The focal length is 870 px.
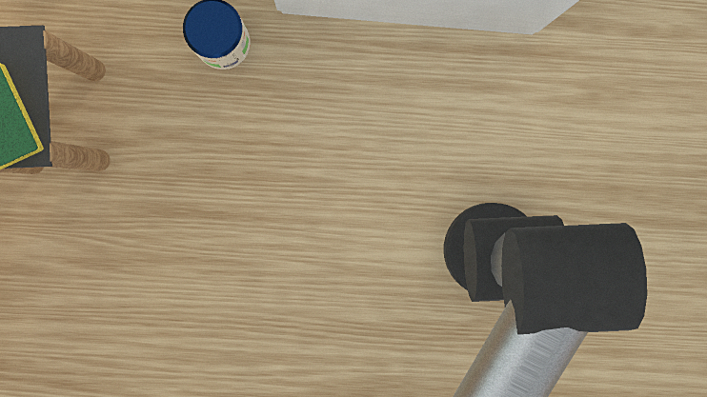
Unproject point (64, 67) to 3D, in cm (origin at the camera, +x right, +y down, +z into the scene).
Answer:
(-34.8, -15.8, 104.9)

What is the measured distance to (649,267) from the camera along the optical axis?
120.6 centimetres

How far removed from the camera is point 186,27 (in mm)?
1079

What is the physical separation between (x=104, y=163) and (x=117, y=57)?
0.148m

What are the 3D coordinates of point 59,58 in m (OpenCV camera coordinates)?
(-0.338, -0.161, 1.003)

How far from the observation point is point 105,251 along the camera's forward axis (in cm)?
118.8

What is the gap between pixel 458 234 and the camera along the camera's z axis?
116.4 centimetres

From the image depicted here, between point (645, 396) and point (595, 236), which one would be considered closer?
point (595, 236)

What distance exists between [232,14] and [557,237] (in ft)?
1.722

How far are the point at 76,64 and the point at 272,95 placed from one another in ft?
0.857

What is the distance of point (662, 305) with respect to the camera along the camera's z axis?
120.7cm

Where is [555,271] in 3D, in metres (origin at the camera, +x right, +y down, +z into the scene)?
(0.173, 0.063, 0.745)

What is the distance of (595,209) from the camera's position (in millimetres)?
1204

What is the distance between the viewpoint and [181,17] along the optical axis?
118.8 centimetres

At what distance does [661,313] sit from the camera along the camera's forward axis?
3.960ft

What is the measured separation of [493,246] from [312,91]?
35.7cm

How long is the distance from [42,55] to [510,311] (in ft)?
1.852

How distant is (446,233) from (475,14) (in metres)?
0.296

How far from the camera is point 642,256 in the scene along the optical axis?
752 millimetres
